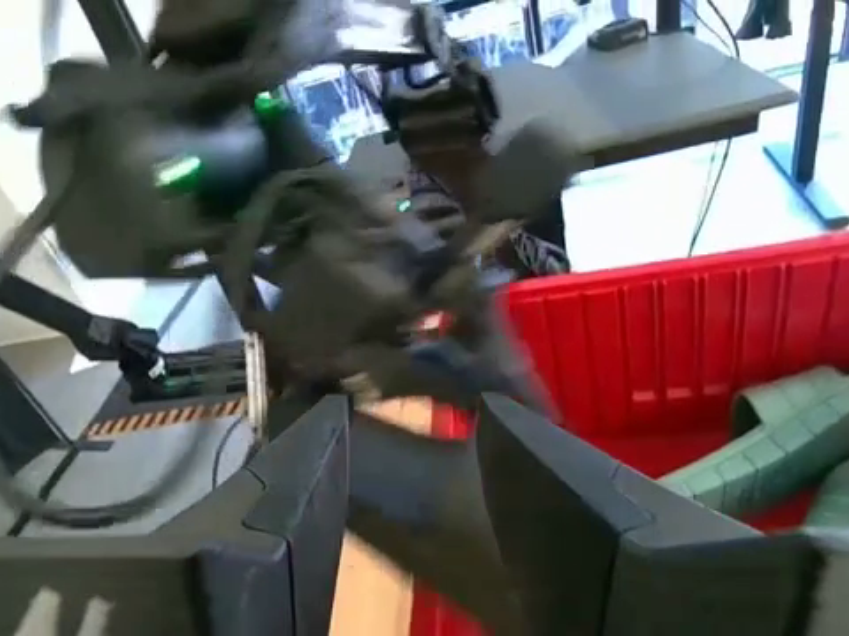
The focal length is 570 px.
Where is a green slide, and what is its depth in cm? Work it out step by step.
Pixel: (807, 417)
Opposite edges: (763, 386), (816, 480)
Size in pixels = sqrt((816 - 763)**2 + (480 - 386)**2) = 108 px
True size ~ 9.3 cm
Distance = focal length * true size / size in pixels = 570 * 9.3 / 108 = 49.1 cm
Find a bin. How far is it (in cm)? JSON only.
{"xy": [650, 336], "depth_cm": 52.4}
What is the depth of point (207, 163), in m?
0.184
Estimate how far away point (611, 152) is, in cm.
96.0
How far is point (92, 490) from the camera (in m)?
2.114
